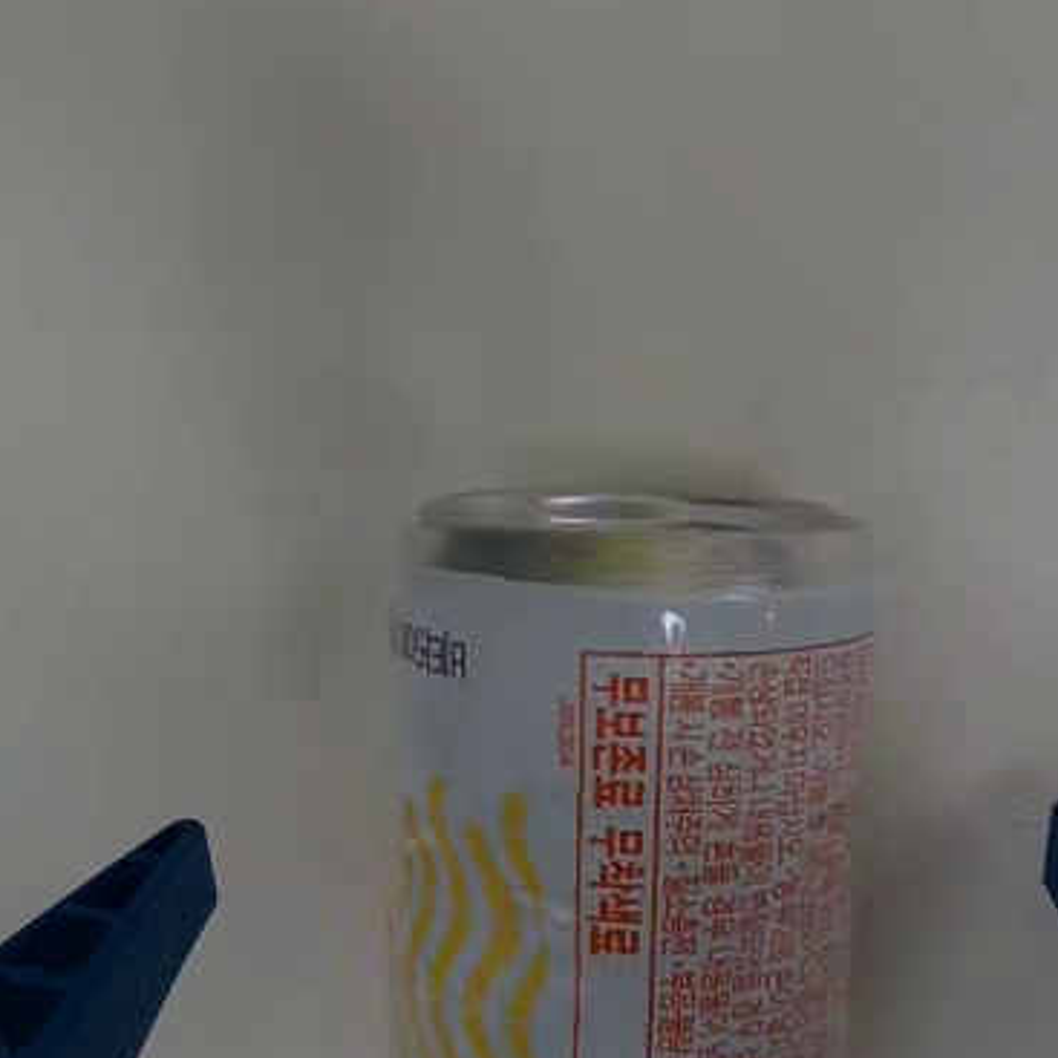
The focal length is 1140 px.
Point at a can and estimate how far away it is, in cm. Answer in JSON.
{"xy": [621, 923], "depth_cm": 10.2}
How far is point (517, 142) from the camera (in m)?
0.146
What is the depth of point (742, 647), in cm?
10.2
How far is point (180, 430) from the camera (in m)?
0.156
